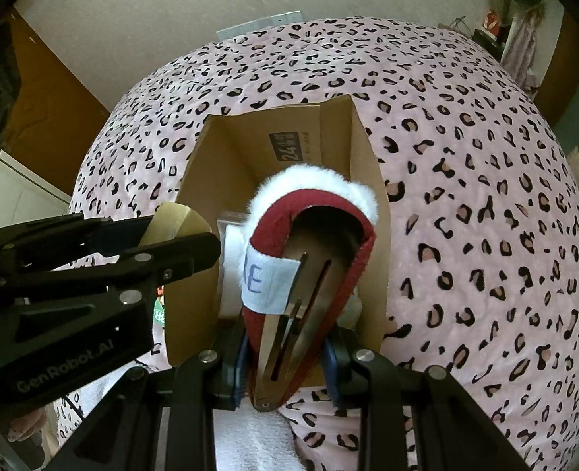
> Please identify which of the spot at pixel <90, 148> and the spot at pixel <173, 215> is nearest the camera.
spot at pixel <173, 215>
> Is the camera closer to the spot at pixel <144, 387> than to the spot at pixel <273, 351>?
Yes
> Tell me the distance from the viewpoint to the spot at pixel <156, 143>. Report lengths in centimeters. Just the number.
46.7
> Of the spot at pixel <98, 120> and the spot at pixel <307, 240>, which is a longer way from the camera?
spot at pixel <98, 120>
